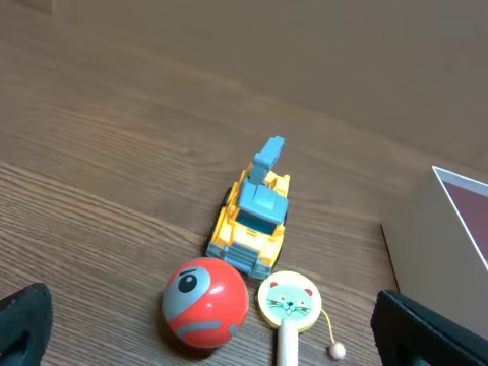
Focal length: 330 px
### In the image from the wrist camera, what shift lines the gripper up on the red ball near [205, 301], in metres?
0.005 m left / 0.082 m down

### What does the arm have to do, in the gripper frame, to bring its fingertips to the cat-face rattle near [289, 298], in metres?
0.060 m right / 0.127 m down / 0.127 m forward

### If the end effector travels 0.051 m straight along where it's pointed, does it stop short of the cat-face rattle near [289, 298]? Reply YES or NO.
YES

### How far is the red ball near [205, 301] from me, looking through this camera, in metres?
0.203 m

